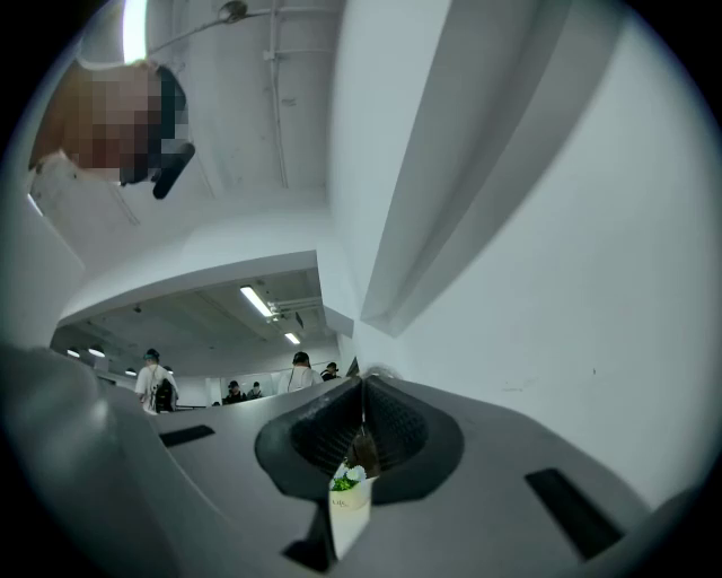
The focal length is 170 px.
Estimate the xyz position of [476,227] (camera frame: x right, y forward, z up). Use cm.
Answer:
(26.2, 33.1, 14.3)

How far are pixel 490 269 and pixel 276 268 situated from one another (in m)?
1.506

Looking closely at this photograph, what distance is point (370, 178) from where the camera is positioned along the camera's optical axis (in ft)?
1.502

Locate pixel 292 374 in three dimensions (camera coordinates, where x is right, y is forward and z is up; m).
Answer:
(-0.727, 1.620, -0.886)

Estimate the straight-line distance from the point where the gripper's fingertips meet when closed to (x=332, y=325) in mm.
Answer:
1164

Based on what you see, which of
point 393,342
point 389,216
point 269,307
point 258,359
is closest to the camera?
point 389,216

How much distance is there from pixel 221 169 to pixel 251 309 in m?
3.699

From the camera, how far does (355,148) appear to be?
0.547m

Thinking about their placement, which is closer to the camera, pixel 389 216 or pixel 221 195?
pixel 389 216

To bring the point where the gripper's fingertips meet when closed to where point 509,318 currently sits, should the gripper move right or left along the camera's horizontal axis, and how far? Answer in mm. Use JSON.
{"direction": "right", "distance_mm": 309}

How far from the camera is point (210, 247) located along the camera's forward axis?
48.83 inches

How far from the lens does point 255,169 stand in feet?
5.241

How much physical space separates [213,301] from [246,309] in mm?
898

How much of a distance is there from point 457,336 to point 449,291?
0.435 ft

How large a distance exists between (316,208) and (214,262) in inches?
42.95

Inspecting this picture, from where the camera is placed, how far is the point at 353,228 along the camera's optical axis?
30.60 inches

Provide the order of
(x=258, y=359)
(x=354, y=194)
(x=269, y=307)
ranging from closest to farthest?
1. (x=354, y=194)
2. (x=269, y=307)
3. (x=258, y=359)

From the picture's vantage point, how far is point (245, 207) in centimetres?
153.4

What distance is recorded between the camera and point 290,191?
5.705ft

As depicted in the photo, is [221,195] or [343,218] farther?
[221,195]

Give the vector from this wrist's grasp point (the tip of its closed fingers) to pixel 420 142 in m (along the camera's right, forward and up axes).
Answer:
(0.114, 0.138, 0.323)

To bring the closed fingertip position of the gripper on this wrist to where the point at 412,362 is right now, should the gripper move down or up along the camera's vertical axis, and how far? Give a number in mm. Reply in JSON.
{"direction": "down", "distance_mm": 289}

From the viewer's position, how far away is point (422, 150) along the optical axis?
0.848 feet

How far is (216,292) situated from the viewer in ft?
10.636

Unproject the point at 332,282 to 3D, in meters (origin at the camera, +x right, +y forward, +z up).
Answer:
(-0.186, 1.062, 0.048)

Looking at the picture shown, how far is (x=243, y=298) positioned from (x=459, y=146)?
466.1 centimetres

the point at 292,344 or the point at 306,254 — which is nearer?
the point at 306,254
